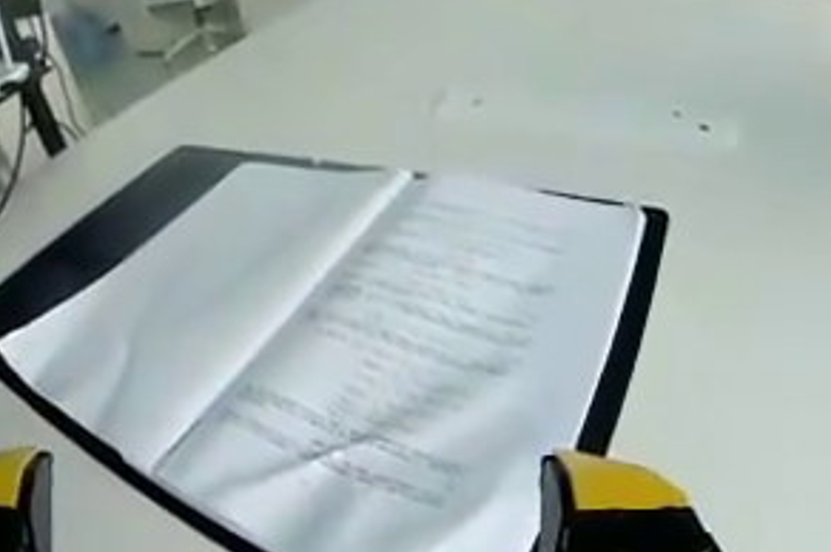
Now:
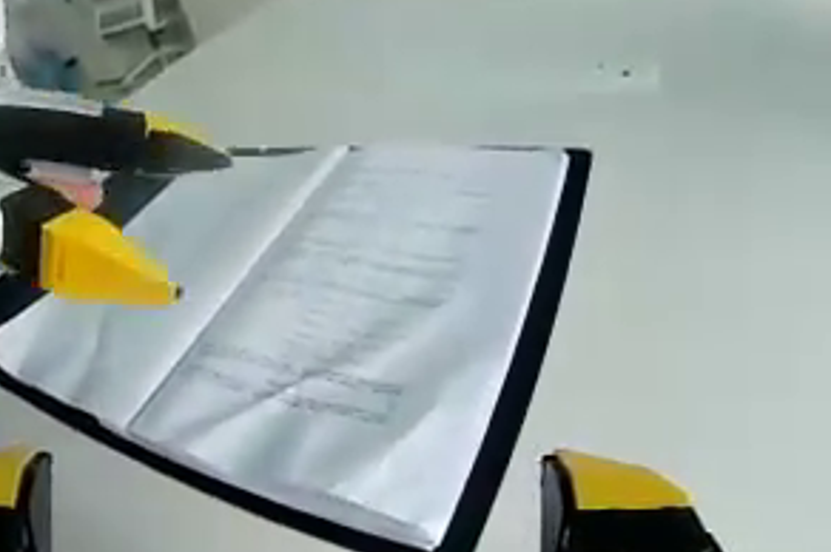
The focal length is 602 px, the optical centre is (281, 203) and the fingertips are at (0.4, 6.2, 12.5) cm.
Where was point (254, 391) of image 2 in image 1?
[298, 449]
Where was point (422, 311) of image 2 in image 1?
[485, 379]
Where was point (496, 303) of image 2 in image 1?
[565, 379]
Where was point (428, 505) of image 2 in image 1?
out of view
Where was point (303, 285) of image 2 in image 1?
[355, 331]
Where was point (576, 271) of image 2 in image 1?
[646, 348]
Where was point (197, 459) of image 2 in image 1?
[232, 520]
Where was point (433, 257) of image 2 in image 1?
[500, 317]
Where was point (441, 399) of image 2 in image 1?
[502, 486]
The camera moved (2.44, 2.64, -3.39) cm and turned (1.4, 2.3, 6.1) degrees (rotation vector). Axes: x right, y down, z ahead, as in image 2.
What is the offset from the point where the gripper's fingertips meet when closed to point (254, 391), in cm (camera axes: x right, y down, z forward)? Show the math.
Match in image 1: (298, 449)
Lens distortion: too large to triangulate
Depth ≈ 30.7 cm
Right of the camera ≈ -1.4 cm
Down from the camera ≈ 10.0 cm
From the fingertips = (right, down, depth) - fingertips = (-1.4, 10.0, 30.7) - (0.4, 6.2, 12.5) = (-1.8, 3.8, 18.2) cm
Between the fingers? no
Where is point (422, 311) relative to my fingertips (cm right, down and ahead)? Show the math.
Match in image 1: (485, 379)
Lens distortion: too large to triangulate
Depth ≈ 31.9 cm
Right of the camera ≈ 7.7 cm
Down from the camera ≈ 5.9 cm
From the fingertips = (right, down, depth) - fingertips = (7.7, 5.9, 31.9) - (0.4, 6.2, 12.5) = (7.3, -0.3, 19.4) cm
Between the fingers? no
